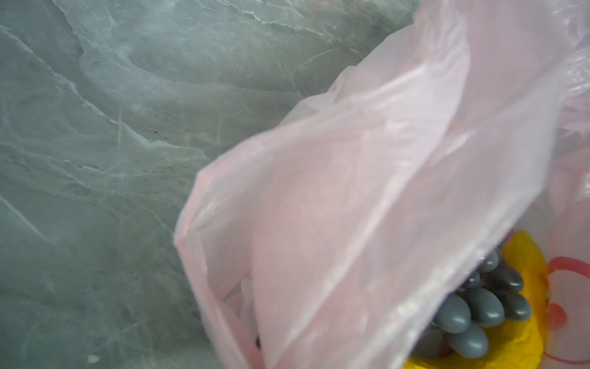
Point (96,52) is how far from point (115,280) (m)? Straight line: 0.161 metres.
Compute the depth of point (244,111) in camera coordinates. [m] It's 0.175 metres away.
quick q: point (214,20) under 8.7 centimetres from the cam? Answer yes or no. no
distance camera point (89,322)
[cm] I'd say 11.6 centimetres.
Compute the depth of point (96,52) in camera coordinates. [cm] 15.9 centimetres.
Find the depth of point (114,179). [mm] Approximately 139 millimetres.
